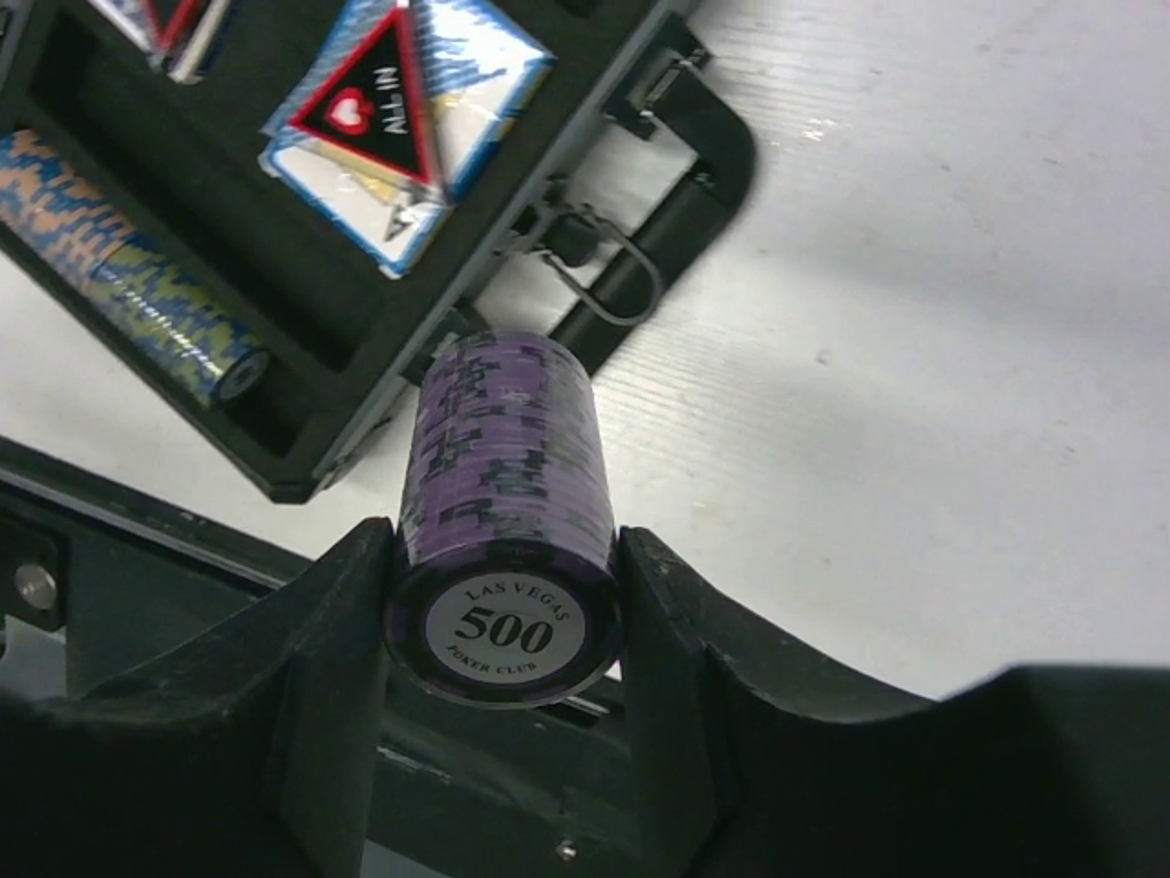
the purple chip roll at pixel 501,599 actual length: 0.075 m
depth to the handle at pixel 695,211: 0.285 m
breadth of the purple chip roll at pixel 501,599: 0.036 m
